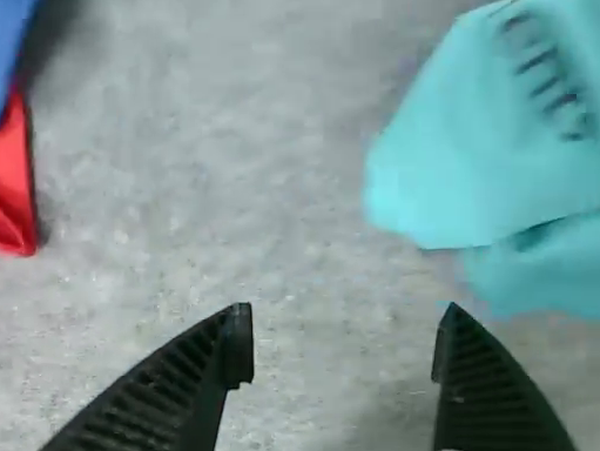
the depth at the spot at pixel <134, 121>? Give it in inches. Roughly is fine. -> approx. 7 in
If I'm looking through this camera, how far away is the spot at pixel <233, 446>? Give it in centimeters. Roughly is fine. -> approx. 24 cm
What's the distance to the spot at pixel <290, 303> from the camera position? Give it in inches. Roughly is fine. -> approx. 9 in
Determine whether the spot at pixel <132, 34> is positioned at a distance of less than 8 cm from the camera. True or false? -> false
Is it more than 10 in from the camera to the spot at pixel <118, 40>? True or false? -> false
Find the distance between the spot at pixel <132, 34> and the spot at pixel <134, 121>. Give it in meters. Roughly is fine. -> approx. 0.03 m
